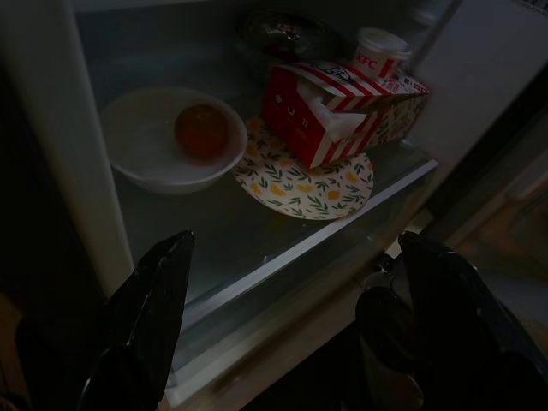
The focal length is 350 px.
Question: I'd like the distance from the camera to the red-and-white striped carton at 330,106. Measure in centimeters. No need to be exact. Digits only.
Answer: 30

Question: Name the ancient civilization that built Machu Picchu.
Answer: The Inca

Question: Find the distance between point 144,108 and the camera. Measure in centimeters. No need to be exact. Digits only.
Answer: 30

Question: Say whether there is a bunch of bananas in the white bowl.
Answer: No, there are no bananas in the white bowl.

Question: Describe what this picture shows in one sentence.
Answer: A dimly lit view inside a fridge shows a shelf holding food containers, a patterned plate and a bowl with a round reddish item in it, with dark gripper fingers in the foreground.

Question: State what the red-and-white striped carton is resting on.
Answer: It is resting on a plate with a leaf and flower pattern.

